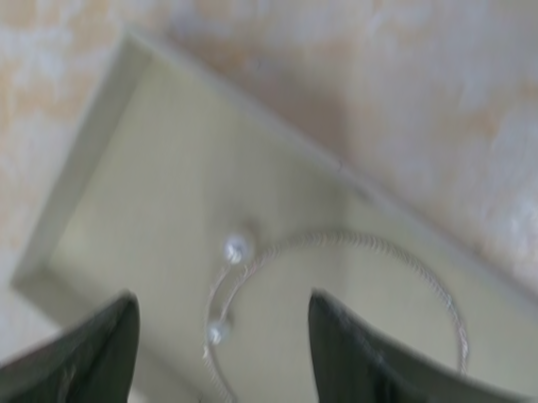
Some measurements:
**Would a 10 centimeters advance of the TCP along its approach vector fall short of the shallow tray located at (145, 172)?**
no

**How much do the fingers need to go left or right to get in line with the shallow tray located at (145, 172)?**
3.6 centimeters to the left

